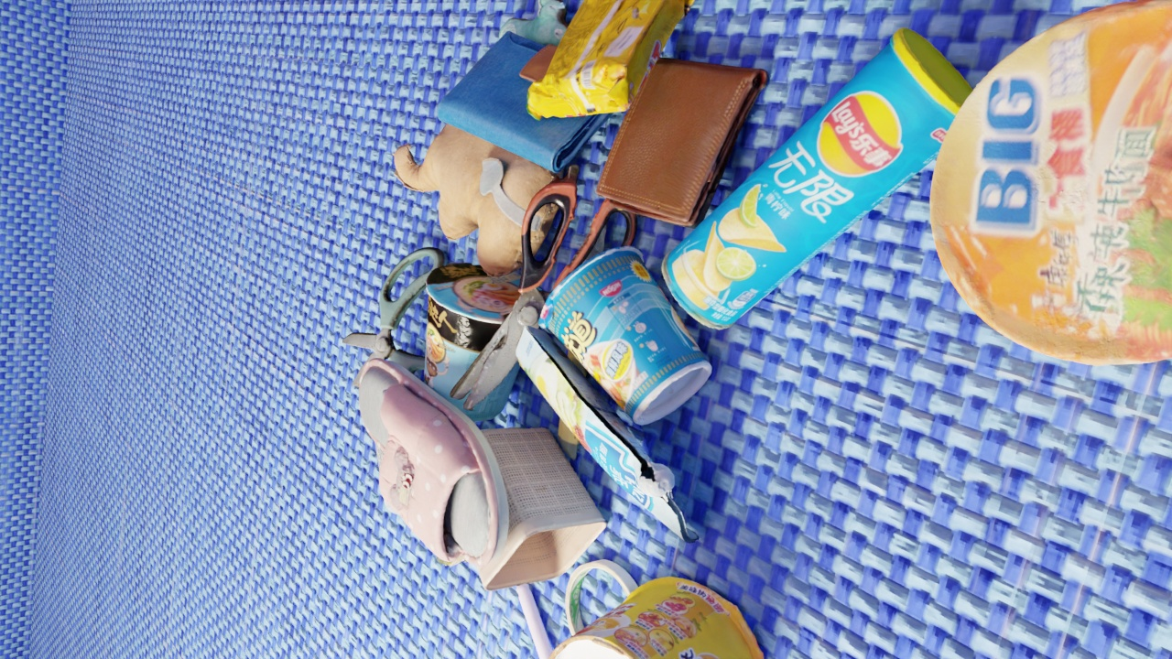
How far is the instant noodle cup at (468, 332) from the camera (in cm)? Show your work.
Opposite edges: (477, 265), (475, 421)
Actual size ≈ 14.3 cm
Apparent size = √((477 − 475)² + (421 − 265)²) = 156 px
Focal length ≈ 840 px
Distance from the camera = focal length × actual size / apparent size = 840 × 14.3 / 156 = 77.0 cm
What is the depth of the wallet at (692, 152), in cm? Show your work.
Opposite edges: (712, 64), (640, 215)
Actual size ≈ 12.4 cm
Apparent size = √((712 − 640)² + (215 − 64)²) = 167 px
Distance from the camera = focal length × actual size / apparent size = 840 × 12.4 / 167 = 62.4 cm
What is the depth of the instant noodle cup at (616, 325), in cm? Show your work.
Opposite edges: (575, 268), (692, 396)
Actual size ≈ 13.1 cm
Apparent size = √((692 − 575)² + (396 − 268)²) = 173 px
Distance from the camera = focal length × actual size / apparent size = 840 × 13.1 / 173 = 63.6 cm
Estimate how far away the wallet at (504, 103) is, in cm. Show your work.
Opposite edges: (473, 66), (573, 160)
Actual size ≈ 11.5 cm
Apparent size = √((573 − 473)² + (160 − 66)²) = 137 px
Distance from the camera = focal length × actual size / apparent size = 840 × 11.5 / 137 = 70.5 cm
